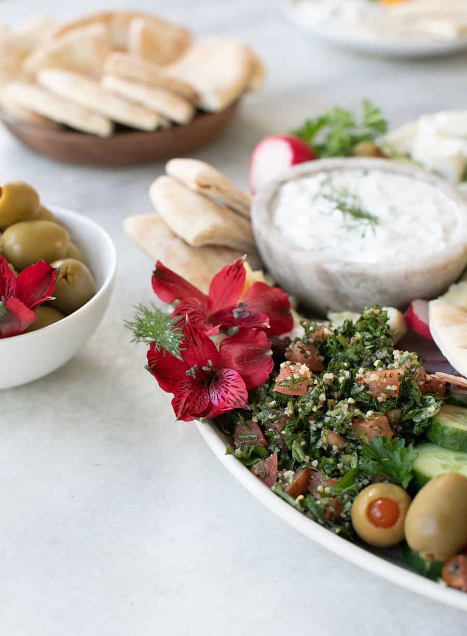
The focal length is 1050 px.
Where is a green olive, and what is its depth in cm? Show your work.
Pixel: (381, 514)
Endpoints: (375, 545), (387, 483)
Span in the image = √((387 − 375)² + (545 − 483)²) = 63 px
True span ≈ 2.2 cm
Distance from the camera = focal length × true span / span in the image = 1050 × 2.2 / 63 = 36.7 cm
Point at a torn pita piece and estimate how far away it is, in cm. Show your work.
Pixel: (180, 251)
Endpoints: (123, 225), (258, 267)
Span in the image = √((258 − 123)² + (267 − 225)²) = 141 px
True span ≈ 6.5 cm
Distance from the camera = focal length × true span / span in the image = 1050 × 6.5 / 141 = 48.4 cm
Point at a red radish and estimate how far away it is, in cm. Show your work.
Pixel: (276, 158)
Endpoints: (249, 175), (304, 141)
Span in the image = √((304 − 249)² + (175 − 141)²) = 65 px
True span ≈ 3.5 cm
Distance from the camera = focal length × true span / span in the image = 1050 × 3.5 / 65 = 56.5 cm
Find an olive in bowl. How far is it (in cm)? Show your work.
Pixel: (72, 285)
Endpoints: (70, 313), (74, 258)
Span in the image = √((74 − 70)² + (313 − 258)²) = 55 px
True span ≈ 2.3 cm
Distance from the camera = focal length × true span / span in the image = 1050 × 2.3 / 55 = 43.9 cm
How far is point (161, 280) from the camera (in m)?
0.442
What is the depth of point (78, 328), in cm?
43.2
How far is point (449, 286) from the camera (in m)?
0.470
